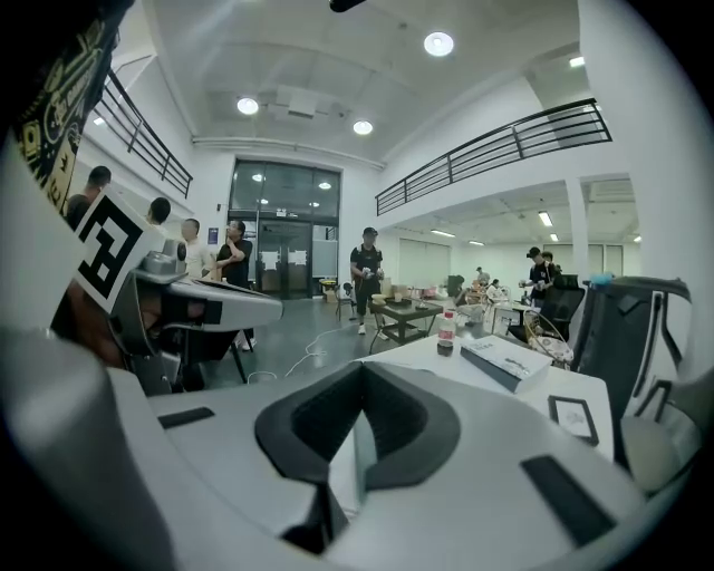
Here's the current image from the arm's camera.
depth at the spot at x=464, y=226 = 14.3 feet
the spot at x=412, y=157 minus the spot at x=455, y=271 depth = -7.5 feet
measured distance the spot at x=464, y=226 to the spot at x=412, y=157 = 8.3 feet
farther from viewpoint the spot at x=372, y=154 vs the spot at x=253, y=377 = the spot at x=372, y=154
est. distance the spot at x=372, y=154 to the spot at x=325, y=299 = 17.2 feet
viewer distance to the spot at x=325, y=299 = 17.5 feet
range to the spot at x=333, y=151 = 15.6 feet
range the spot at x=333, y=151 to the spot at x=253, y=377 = 20.8 feet
